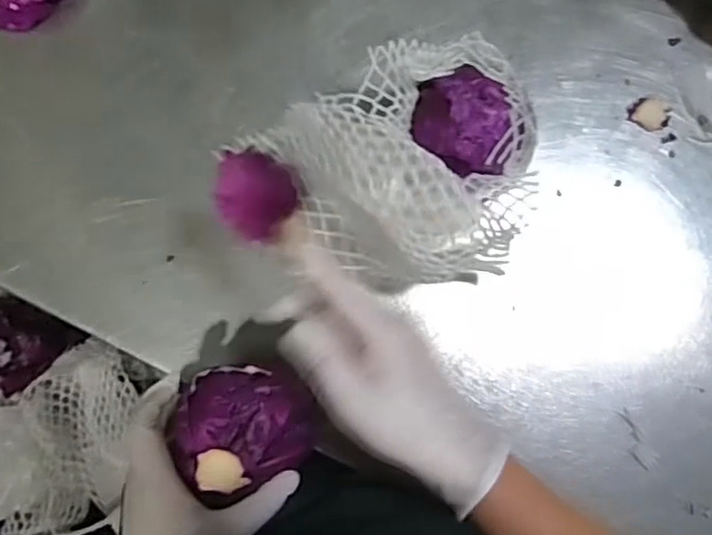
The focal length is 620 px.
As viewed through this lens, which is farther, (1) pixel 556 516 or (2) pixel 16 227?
(2) pixel 16 227

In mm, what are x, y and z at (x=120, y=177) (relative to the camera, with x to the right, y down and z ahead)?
(-166, -66, 506)

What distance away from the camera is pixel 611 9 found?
50.7 cm

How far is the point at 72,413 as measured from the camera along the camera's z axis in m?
0.712

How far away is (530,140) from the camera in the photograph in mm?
422

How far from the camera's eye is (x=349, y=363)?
1.106ft

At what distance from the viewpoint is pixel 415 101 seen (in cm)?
44.2

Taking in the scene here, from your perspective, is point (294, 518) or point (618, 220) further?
point (618, 220)

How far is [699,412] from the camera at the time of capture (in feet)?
1.569

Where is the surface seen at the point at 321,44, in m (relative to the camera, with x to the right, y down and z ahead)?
(-0.022, -0.177, 0.512)

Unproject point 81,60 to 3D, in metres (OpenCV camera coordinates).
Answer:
(-0.194, -0.152, 0.514)

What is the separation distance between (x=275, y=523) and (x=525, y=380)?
0.216 meters

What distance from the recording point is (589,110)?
1.656ft

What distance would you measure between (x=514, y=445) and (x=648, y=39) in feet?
1.208

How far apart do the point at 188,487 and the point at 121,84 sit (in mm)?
302

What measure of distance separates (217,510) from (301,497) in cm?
6.3

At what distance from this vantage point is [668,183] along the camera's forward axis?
491mm

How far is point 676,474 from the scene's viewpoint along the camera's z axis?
1.555ft

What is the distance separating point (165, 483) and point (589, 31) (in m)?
0.469

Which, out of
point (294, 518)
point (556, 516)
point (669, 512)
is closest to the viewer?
point (556, 516)

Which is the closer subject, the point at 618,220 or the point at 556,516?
the point at 556,516

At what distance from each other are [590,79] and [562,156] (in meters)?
0.074

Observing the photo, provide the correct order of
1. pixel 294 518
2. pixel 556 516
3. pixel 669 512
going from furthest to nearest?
pixel 669 512, pixel 294 518, pixel 556 516
